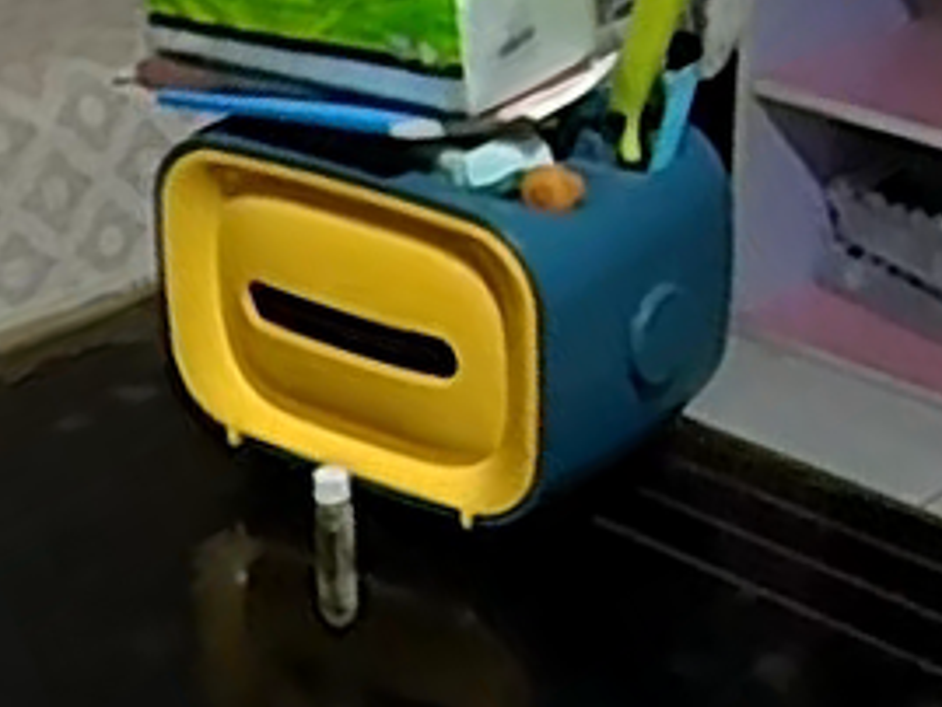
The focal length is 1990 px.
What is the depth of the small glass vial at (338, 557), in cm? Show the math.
Edges: (329, 464), (340, 630)
Actual size: about 6.0 cm
Apparent size = sqrt((340 - 329)^2 + (630 - 464)^2) = 166 px
Depth = focal length * actual size / apparent size = 1990 * 6.0 / 166 = 71.9 cm
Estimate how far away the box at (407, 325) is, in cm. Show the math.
Edges: (164, 318), (731, 318)
Actual size: about 23.1 cm
Apparent size = 731 - 164 = 567 px
Depth = focal length * actual size / apparent size = 1990 * 23.1 / 567 = 81.1 cm
